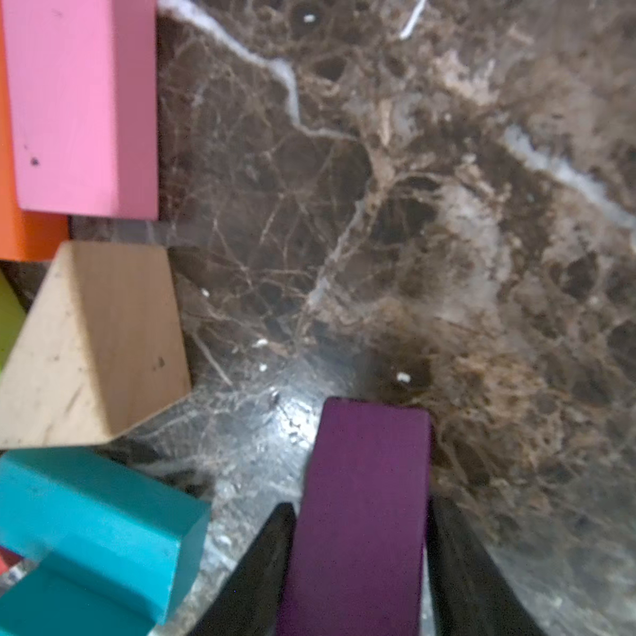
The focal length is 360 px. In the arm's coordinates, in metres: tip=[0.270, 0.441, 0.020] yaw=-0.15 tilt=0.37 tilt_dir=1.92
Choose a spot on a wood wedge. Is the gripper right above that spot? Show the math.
Wood wedge: pixel (92, 347)
Going straight down, the gripper lands at: (365, 518)
Gap right in the image ≈ -0.055 m
Gap up in the image ≈ 0.046 m
Image right, in the arm's axes = (cos(yaw), sin(yaw)) = (cos(-0.15), sin(-0.15)) = (0.989, -0.149)
Image up, in the arm's axes = (-sin(yaw), cos(yaw)) = (0.149, 0.989)
Move = gap right · image right + gap up · image up = -0.055 · (0.989, -0.149) + 0.046 · (0.149, 0.989) = (-0.048, 0.054) m
Goal = tip + move = (0.270, 0.441) + (-0.048, 0.054) = (0.222, 0.495) m
Length of the move = √((-0.048)² + 0.054²) = 0.072 m
Lined up (within 0.02 m)? 0.072 ≥ 0.02, so no
